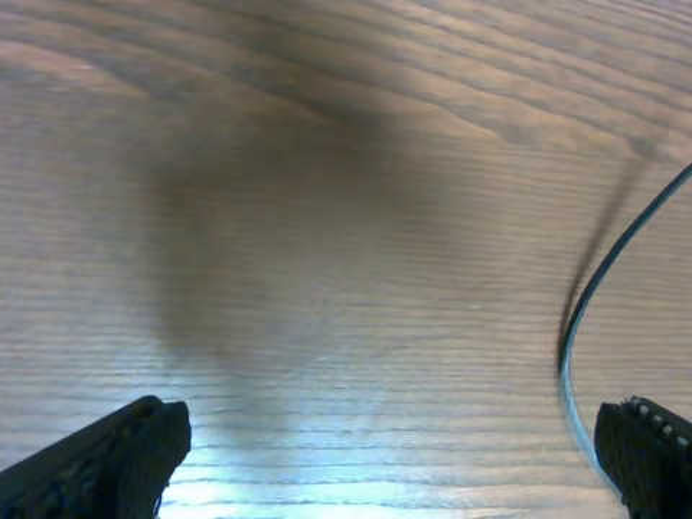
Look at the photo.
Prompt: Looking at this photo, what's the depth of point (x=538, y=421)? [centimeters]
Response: 22.1 cm

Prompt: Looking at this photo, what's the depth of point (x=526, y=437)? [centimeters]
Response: 21.9 cm

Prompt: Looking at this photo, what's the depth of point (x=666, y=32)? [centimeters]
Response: 25.3 cm

